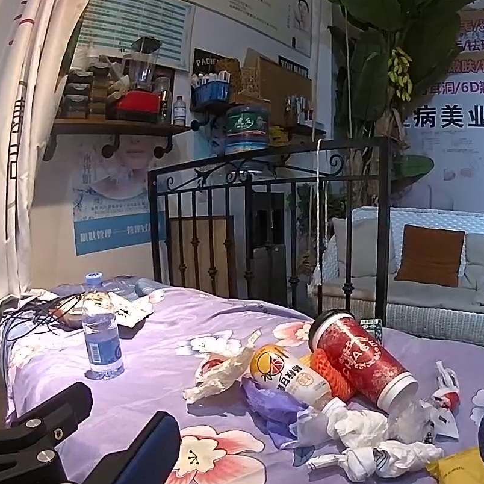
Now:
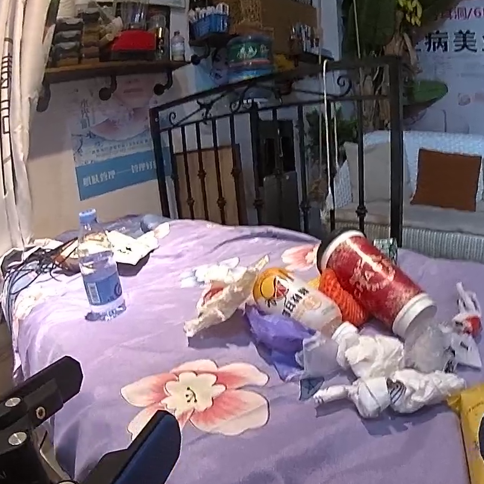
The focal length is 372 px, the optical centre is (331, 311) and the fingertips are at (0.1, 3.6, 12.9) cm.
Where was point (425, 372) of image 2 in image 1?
[407, 443]
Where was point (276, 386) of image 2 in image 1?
[272, 453]
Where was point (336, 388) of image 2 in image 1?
[327, 456]
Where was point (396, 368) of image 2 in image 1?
[381, 439]
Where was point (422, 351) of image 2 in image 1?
[404, 425]
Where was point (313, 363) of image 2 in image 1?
[306, 433]
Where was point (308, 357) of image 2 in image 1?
[301, 428]
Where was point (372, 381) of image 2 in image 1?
[360, 450]
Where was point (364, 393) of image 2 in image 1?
[353, 460]
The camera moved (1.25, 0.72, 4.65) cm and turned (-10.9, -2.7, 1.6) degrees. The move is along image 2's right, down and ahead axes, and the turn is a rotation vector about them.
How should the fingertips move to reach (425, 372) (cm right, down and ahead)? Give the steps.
Match in image 1: (407, 443)
Lens distortion: small
With the camera's turn undone = (407, 443) rotated by (10.9, 2.7, -1.6) degrees = (424, 366)
Parallax in y = 366 - 372 = -6 px, too small to triangulate
Depth by eye: about 36.7 cm
Right of the camera: about 9.6 cm
Down from the camera: about 6.2 cm
From the fingertips = (right, down, depth) - fingertips = (9.6, 6.2, 36.7) - (0.1, 3.6, 12.9) = (9.5, 2.6, 23.8) cm
Would closing now pinch that exact spot? no
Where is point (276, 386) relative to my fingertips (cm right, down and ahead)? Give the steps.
Match in image 1: (272, 453)
Lens distortion: too large to triangulate
Depth by eye: about 38.4 cm
Right of the camera: about -5.8 cm
Down from the camera: about 7.9 cm
From the fingertips = (right, down, depth) - fingertips = (-5.8, 7.9, 38.4) - (0.1, 3.6, 12.9) = (-5.9, 4.3, 25.5) cm
Would closing now pinch that exact spot? no
